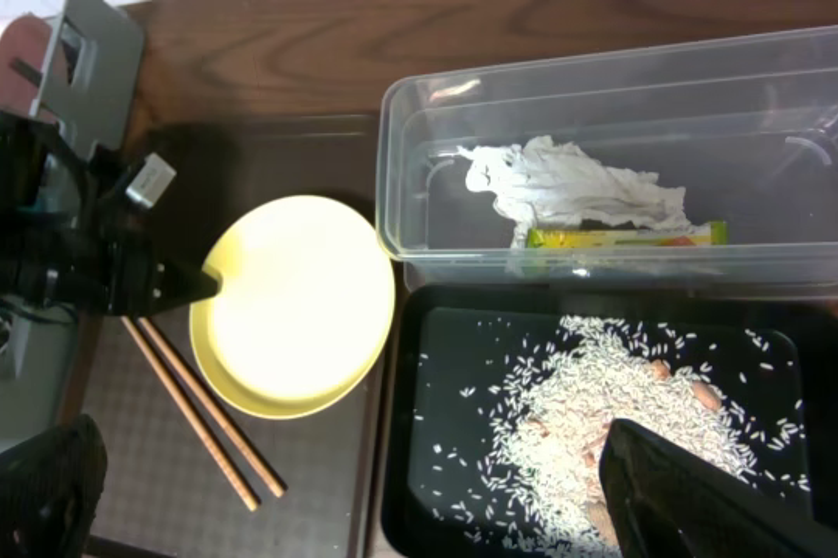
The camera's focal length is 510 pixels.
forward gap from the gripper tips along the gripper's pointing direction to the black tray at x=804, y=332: 21.2cm
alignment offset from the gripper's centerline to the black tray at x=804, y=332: 29.8cm to the right, 9.7cm down
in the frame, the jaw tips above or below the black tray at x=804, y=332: below
